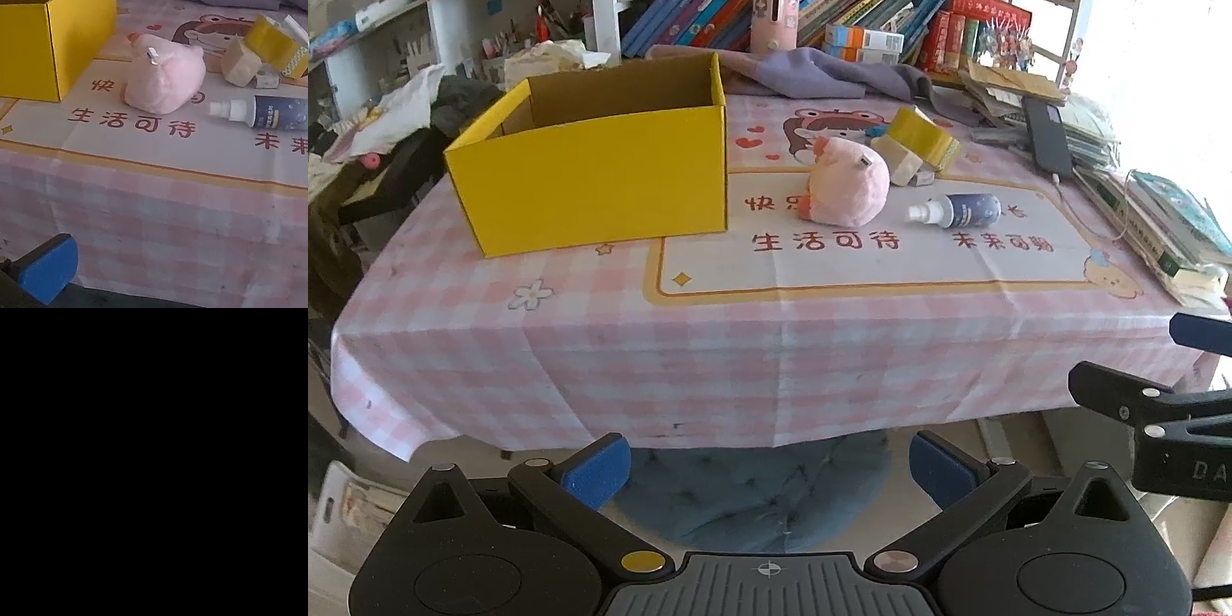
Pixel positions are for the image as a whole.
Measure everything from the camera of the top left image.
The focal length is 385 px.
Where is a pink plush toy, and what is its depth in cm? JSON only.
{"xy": [164, 77], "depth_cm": 36.8}
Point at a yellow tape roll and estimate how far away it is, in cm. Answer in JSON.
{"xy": [278, 44], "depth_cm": 44.7}
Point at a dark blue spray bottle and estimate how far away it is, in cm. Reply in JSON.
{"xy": [271, 113], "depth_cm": 38.4}
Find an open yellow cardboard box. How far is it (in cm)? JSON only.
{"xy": [11, 35], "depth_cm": 36.2}
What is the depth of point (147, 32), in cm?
58.3
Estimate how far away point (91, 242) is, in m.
0.38
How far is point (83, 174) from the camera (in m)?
0.33
